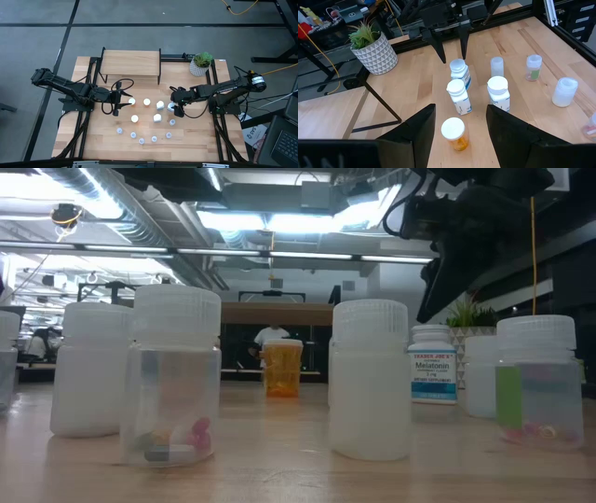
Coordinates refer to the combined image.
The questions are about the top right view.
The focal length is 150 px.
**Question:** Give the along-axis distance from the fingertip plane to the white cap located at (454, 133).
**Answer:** about 13.6 cm

